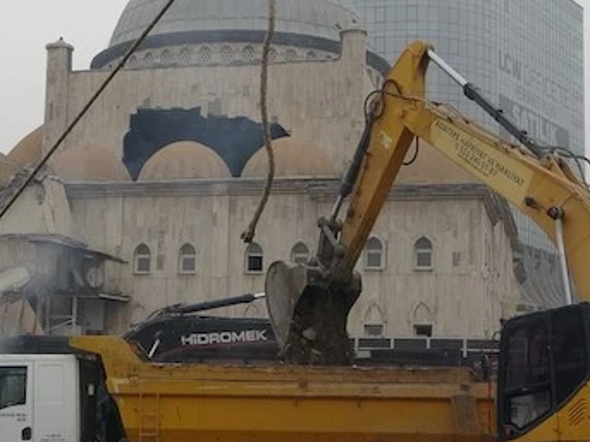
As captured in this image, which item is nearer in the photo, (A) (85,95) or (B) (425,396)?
(B) (425,396)

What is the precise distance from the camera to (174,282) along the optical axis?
48496 mm

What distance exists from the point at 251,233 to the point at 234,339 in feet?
42.8

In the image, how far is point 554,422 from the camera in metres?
14.7

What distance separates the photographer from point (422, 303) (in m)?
46.3

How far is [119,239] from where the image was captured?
4912 centimetres

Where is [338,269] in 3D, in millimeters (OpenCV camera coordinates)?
(601, 678, 19004)

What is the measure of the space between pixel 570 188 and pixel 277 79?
126ft

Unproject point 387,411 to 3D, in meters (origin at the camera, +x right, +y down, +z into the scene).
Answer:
(1.11, 2.30, 16.34)

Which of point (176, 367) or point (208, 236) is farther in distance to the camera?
point (208, 236)

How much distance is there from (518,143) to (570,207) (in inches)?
128

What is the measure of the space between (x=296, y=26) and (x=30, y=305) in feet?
73.5

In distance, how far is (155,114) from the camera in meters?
55.0

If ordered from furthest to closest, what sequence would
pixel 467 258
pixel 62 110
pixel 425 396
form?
pixel 62 110, pixel 467 258, pixel 425 396

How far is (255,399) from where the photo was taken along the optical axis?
16.4 metres

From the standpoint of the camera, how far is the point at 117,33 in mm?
64722

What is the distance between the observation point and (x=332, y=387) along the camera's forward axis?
16.4m

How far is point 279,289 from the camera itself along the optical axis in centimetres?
1918

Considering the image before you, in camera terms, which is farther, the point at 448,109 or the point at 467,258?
the point at 467,258

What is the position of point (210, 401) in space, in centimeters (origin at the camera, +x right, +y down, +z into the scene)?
(-104, 223, 1650)

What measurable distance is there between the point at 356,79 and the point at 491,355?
3407 cm

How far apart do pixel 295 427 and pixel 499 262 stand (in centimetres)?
3458

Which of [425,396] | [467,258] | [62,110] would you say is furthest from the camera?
[62,110]
